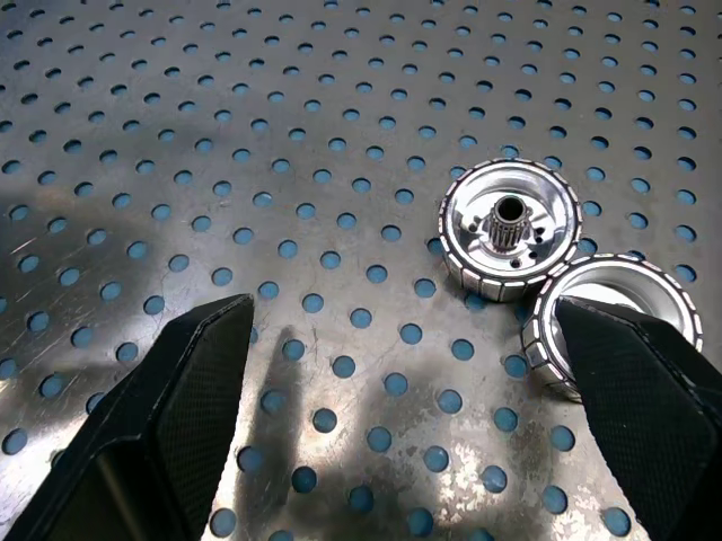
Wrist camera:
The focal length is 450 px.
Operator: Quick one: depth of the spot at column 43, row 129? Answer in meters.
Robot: 0.167 meters
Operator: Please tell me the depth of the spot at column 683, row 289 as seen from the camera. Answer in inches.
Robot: 4.7 inches
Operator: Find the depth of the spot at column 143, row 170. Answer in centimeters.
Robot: 16.0 centimeters
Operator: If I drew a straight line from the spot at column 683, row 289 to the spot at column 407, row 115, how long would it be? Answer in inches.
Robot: 4.1 inches
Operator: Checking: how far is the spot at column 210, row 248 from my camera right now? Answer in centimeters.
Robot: 14.3 centimeters
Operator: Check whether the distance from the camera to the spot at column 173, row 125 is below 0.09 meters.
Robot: No
